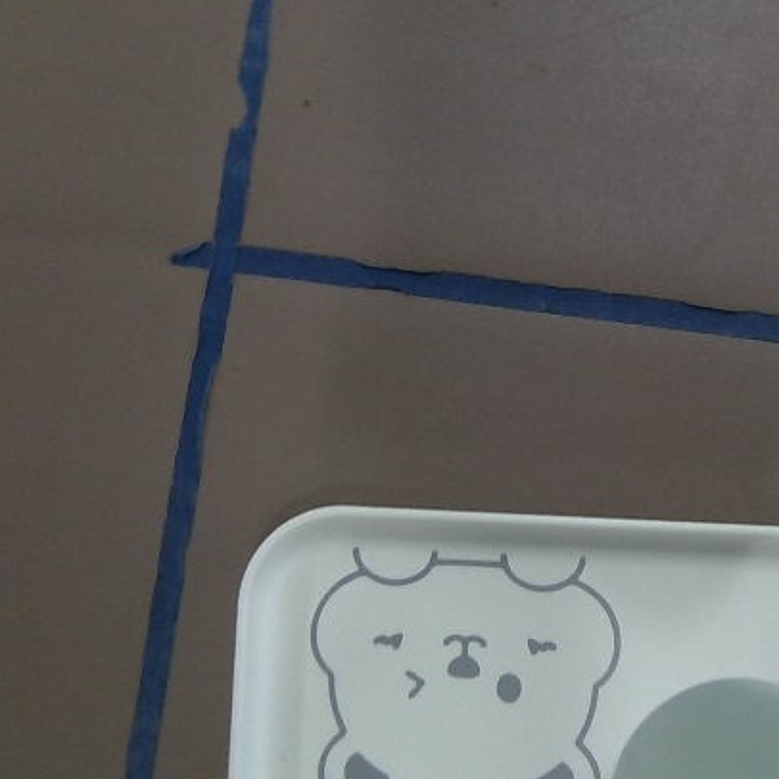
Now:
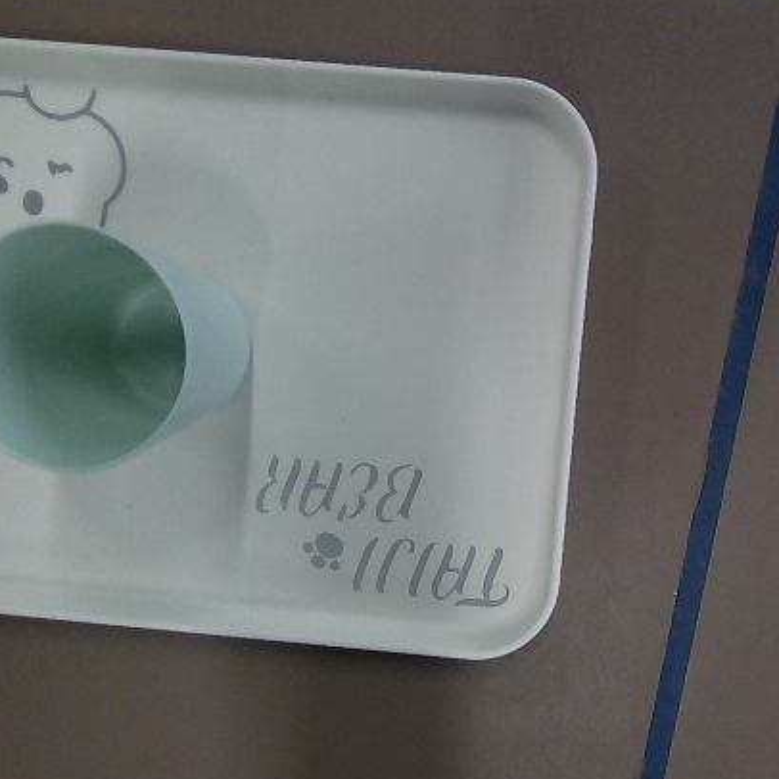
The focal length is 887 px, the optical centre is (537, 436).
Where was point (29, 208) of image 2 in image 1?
[504, 694]
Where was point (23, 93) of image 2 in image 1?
[500, 562]
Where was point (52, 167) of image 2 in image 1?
[533, 646]
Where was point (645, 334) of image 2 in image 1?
out of view
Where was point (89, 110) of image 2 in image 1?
[576, 580]
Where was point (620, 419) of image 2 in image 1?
out of view
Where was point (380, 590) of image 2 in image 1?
out of view
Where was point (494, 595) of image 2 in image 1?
out of view
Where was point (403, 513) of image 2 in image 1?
out of view
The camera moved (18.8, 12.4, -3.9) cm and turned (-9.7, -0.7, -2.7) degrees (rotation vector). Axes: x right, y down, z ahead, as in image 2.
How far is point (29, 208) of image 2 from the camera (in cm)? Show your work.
In image 1: (504, 694)
Lens distortion: small
Without the rotation = (504, 694) rotated by (9.7, 0.7, 2.7) degrees = (508, 536)
Parallax in x = 508 - 29 = 479 px
Pixels from centre = 508 - 537 = -29 px
Depth = (focal length × move right - pixels from centre × move ahead) / parallax = (887 × 18.8 - (-29) × (-3.9)) / 479 = (16675.6 - 113.1) / 479 = 16562.5 / 479 = 34.6 cm
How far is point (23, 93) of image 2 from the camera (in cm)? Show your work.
In image 1: (500, 562)
Lens distortion: small
Without the rotation = (500, 562) rotated by (9.7, 0.7, 2.7) degrees = (509, 409)
Parallax in x = 509 - 23 = 486 px
Pixels from centre = 509 - 537 = -28 px
Depth = (focal length × move right - pixels from centre × move ahead) / parallax = (887 × 18.8 - (-28) × (-3.9)) / 486 = (16675.6 - 109.2) / 486 = 16566.4 / 486 = 34.1 cm
